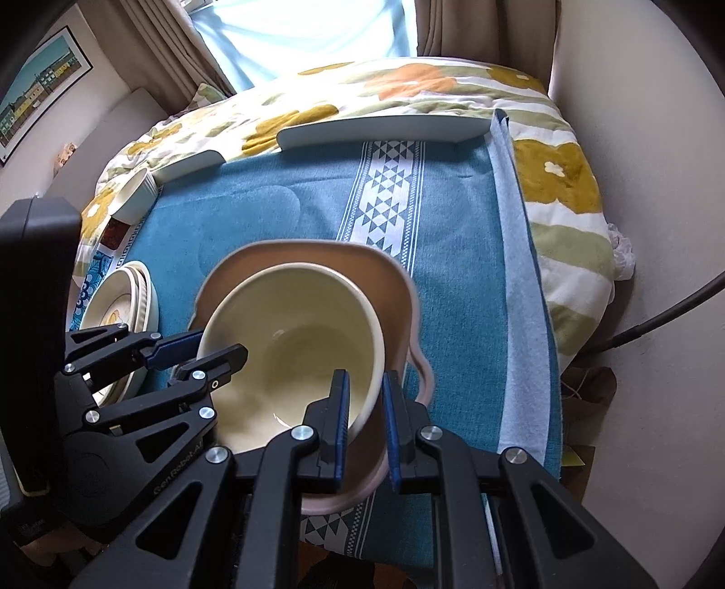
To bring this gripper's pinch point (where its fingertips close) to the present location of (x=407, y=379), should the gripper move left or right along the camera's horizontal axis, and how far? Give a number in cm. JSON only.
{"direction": "right", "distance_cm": 2.4}

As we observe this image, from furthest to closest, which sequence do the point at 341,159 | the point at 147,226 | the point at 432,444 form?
the point at 147,226, the point at 341,159, the point at 432,444

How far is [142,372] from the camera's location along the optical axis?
199mm

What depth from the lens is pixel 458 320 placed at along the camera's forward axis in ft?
0.605

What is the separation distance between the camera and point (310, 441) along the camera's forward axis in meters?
0.074

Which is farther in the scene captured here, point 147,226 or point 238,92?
point 238,92

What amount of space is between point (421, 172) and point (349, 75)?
32.57 inches

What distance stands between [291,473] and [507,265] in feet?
0.619

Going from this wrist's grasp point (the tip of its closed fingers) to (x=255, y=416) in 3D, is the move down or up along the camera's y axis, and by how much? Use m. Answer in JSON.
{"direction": "down", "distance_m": 0.025}

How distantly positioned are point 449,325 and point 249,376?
134mm

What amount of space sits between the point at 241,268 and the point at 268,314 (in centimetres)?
3.9

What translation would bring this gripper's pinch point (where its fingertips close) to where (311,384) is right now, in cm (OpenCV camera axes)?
(-3.3, 0.9, 3.5)

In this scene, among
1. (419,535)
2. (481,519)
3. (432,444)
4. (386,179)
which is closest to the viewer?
(481,519)

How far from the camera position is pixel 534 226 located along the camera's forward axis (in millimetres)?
386

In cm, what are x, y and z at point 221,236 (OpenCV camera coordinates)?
(-15.8, -8.1, 27.3)

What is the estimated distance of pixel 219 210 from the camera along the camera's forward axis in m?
0.294

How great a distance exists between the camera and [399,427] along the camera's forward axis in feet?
0.265

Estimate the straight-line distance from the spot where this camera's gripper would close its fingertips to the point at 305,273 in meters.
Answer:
0.066

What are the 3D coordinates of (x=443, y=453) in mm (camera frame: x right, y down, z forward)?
(22, 40, 68)

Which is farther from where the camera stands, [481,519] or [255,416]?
[255,416]

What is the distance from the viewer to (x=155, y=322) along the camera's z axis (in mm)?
219

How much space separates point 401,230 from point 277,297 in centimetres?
12.1

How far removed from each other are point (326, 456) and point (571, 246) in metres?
0.465

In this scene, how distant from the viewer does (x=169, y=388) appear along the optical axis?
0.095m

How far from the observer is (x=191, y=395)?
0.099 metres

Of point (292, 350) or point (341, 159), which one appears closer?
point (292, 350)

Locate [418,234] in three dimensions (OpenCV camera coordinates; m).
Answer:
(0.044, -0.062, 0.219)
